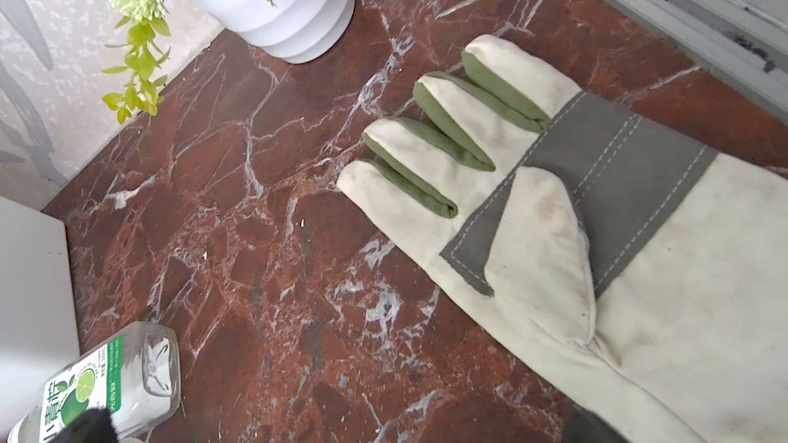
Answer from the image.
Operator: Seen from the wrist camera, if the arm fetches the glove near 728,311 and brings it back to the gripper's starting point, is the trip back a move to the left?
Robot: yes
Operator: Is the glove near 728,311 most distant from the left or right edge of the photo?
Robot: left
